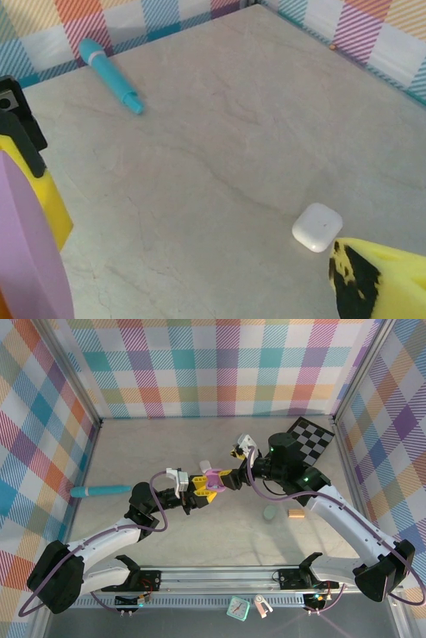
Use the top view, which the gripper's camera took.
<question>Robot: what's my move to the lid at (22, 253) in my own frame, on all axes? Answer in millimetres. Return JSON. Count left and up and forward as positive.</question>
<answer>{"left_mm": 36, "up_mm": 15, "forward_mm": -13}</answer>
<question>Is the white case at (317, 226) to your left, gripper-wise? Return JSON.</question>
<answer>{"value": false}</answer>
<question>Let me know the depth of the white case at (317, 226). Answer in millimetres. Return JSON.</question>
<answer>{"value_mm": 399}</answer>
